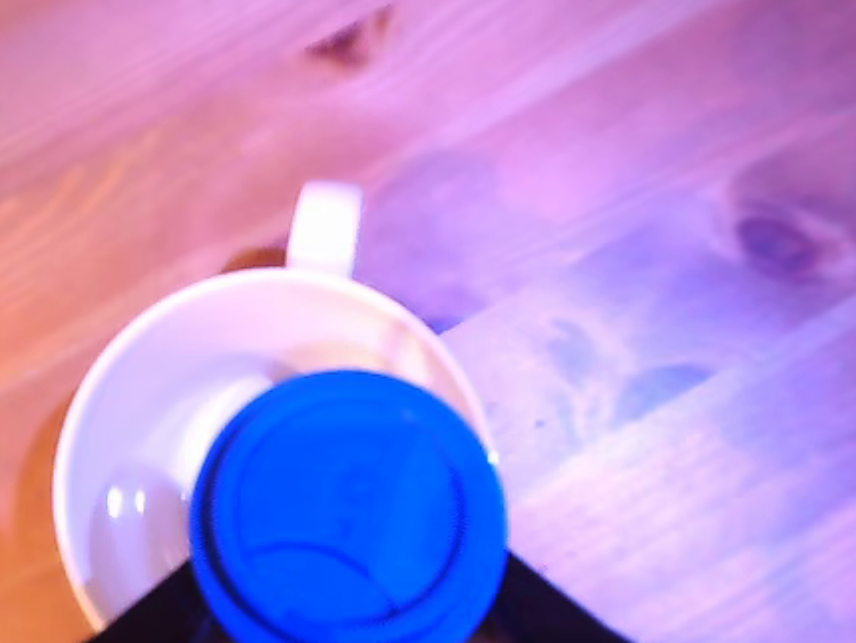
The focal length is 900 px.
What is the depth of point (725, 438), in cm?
24.6
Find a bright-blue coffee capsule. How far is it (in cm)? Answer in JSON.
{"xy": [347, 524], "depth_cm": 9.3}
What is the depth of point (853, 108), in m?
0.26
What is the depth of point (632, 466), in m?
0.24
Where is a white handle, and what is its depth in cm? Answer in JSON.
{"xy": [323, 225], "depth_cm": 19.2}
